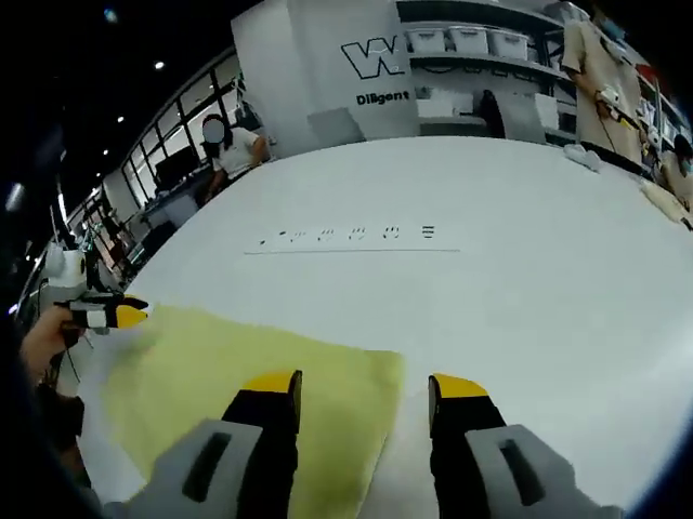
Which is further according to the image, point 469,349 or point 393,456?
point 469,349

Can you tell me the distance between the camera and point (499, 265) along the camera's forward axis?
0.19 metres

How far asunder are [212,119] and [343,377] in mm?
2011

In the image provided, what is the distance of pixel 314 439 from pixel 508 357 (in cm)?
14.1

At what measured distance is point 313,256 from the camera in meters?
0.26

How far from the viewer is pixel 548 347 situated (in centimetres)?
12.0

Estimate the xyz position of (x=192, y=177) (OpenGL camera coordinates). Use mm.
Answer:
(-1891, 1058, -1920)

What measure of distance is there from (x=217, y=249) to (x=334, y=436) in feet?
1.19

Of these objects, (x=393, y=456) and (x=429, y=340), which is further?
(x=429, y=340)

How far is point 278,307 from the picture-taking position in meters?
0.21

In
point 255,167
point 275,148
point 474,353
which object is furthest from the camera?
point 275,148

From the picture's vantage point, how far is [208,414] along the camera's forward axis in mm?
130

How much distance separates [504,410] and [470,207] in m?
0.25

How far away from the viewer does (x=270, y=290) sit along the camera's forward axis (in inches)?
9.23

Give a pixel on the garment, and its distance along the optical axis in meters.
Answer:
(217, 362), 0.170 meters

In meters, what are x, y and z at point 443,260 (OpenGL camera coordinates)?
(0.082, 0.011, -0.213)

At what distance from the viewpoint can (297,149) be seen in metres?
2.04

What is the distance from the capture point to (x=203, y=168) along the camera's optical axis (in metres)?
2.19
